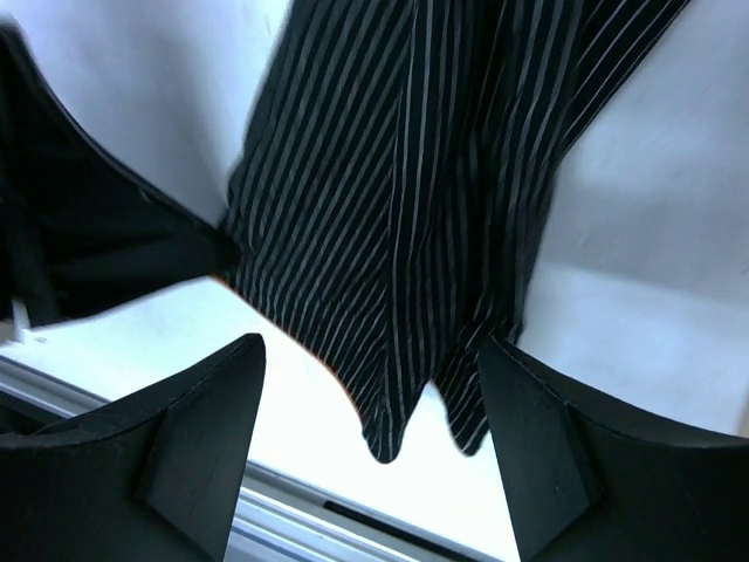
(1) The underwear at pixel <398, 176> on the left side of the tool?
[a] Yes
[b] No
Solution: [b]
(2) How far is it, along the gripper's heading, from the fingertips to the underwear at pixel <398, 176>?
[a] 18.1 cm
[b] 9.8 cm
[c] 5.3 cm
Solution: [c]
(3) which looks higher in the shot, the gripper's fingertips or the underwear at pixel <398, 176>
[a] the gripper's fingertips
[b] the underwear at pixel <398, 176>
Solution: [b]
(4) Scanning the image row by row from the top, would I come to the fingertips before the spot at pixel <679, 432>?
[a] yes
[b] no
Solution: [a]
